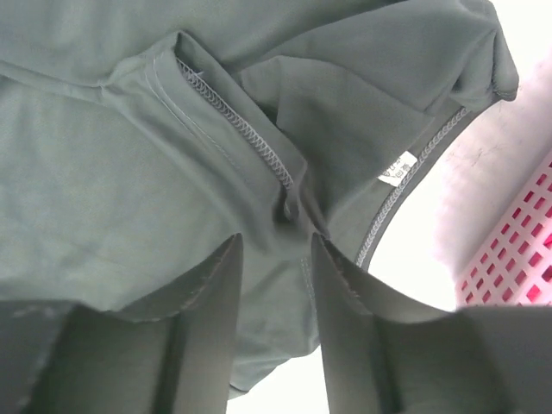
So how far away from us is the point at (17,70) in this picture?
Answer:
It's about 193 mm away.
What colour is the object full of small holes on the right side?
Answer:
Pink
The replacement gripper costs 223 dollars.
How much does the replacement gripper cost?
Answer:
223 dollars
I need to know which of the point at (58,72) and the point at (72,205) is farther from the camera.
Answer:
It's the point at (72,205).
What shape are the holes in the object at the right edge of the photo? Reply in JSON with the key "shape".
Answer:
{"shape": "square"}
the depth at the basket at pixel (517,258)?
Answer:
Somewhere near 164 mm.
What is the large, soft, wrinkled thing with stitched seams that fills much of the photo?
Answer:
It is a piece of fabric, probably a garment.
